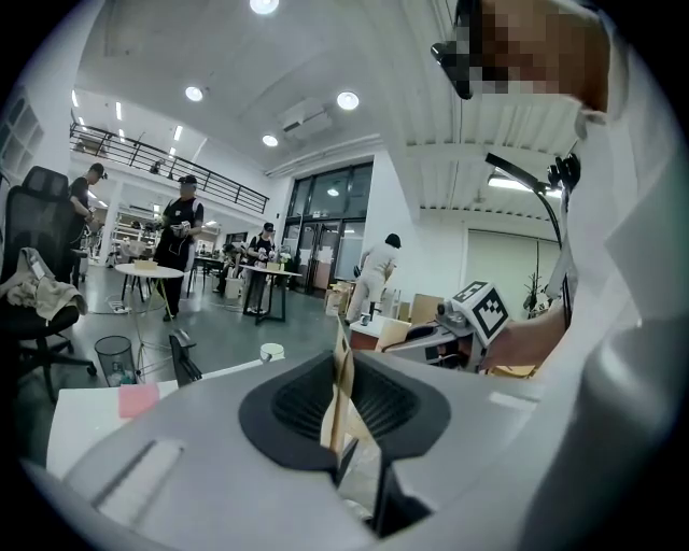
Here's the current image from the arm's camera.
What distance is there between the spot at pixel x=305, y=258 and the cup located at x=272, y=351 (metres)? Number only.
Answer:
5.22
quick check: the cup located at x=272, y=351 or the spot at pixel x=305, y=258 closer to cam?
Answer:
cup located at x=272, y=351
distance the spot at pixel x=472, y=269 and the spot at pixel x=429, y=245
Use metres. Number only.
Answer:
1.06
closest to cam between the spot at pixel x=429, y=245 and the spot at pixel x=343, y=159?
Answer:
spot at pixel x=429, y=245
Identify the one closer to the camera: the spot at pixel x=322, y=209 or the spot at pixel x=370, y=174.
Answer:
spot at pixel x=370, y=174
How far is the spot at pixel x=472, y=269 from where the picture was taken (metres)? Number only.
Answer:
2.87
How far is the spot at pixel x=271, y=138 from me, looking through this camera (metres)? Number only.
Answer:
4.10
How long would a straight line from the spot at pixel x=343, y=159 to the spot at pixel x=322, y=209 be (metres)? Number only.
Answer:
1.79
